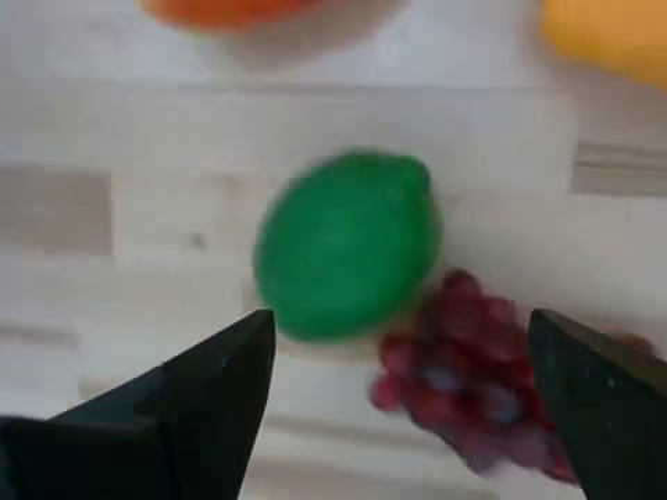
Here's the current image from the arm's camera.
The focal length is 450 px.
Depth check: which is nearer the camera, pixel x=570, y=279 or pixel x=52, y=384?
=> pixel x=570, y=279
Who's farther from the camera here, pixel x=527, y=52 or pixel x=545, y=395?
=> pixel x=527, y=52
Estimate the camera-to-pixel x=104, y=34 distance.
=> approx. 23.6 cm
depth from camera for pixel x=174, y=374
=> approx. 7.2 cm
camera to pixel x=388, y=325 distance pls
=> approx. 21.9 cm
